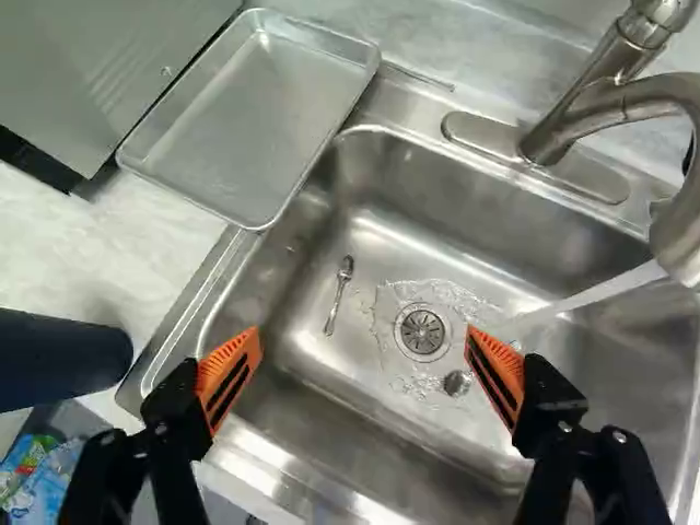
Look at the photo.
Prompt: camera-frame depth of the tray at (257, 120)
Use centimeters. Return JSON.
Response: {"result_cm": 36.6}

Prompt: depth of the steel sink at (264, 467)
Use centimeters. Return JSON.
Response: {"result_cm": 26.7}

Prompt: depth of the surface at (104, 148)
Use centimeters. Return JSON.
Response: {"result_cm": 30.6}

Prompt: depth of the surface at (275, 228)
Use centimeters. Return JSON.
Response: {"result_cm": 33.4}

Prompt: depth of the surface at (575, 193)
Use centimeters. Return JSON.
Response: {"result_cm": 33.9}

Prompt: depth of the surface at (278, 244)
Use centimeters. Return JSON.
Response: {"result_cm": 36.0}

